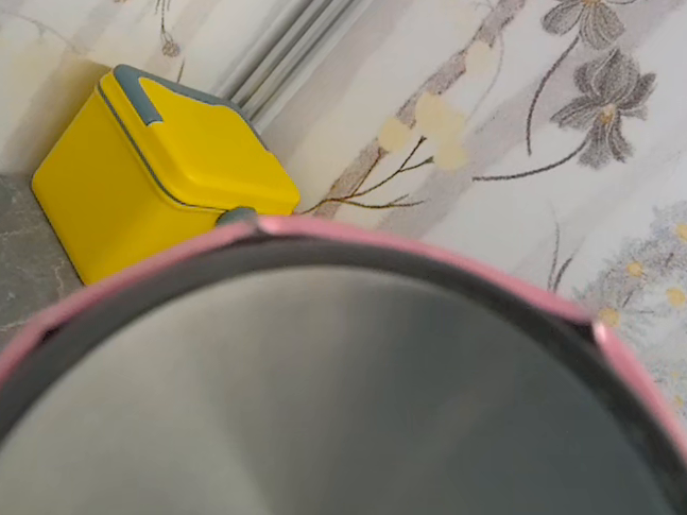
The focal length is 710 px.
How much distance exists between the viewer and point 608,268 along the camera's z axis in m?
0.691

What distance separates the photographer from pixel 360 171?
81.4 centimetres

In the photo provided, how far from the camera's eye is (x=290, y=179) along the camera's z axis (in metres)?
0.857

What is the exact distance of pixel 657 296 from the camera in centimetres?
67.2

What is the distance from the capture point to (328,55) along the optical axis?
33.04 inches

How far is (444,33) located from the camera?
77.2 centimetres

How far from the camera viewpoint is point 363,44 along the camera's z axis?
81.8 cm

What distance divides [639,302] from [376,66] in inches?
14.39

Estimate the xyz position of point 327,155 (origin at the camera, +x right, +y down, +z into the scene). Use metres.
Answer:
(-0.018, -0.116, 0.835)

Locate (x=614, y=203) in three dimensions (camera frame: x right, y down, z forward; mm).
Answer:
(261, -52, 691)

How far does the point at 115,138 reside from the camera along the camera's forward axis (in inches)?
25.77

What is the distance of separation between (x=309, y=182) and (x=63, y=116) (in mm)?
284

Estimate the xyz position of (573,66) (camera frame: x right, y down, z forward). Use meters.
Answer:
(0.233, -0.183, 0.710)

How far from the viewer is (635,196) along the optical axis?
68.3cm
